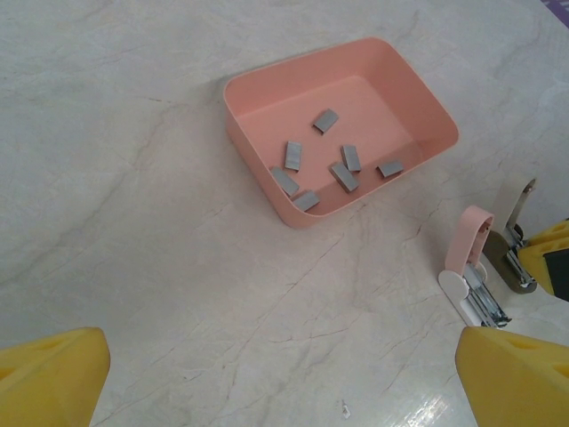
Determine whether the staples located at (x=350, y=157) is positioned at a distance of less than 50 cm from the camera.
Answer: Yep
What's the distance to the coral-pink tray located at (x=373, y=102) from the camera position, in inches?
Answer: The depth is 13.9 in.
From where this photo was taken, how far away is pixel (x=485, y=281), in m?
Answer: Roughly 0.304 m from the viewpoint.
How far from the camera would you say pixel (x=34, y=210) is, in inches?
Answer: It's 9.4 in away.
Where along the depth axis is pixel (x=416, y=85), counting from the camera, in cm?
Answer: It's roughly 32.3 cm from the lens.
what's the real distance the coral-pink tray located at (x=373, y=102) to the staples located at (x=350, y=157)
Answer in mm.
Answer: ~81 mm
